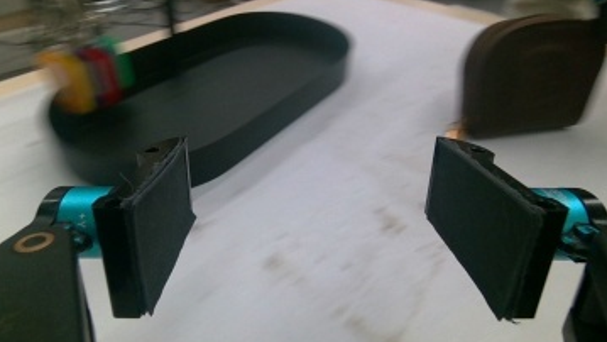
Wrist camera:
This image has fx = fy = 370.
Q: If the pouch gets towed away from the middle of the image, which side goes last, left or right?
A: Left.
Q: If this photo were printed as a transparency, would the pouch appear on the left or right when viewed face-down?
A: Left.
